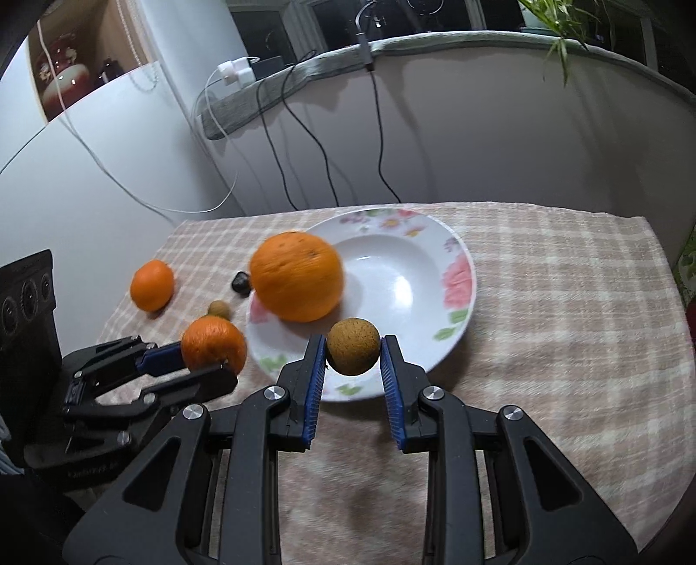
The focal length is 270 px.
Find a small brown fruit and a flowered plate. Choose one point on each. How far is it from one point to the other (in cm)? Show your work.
Small brown fruit: at (353, 338), depth ≈ 11.3 cm
Flowered plate: at (409, 269), depth ≈ 22.0 cm
Difference in the image plane ≈ 5.7 cm
Depth difference = 22.0 - 11.3 = 10.7 cm
Distance = √(difference in the image plane² + depth difference²) = √(5.7² + 10.7²) = 12.1 cm
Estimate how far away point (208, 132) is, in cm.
48.7
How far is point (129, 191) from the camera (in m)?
0.390
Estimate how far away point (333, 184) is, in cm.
53.4
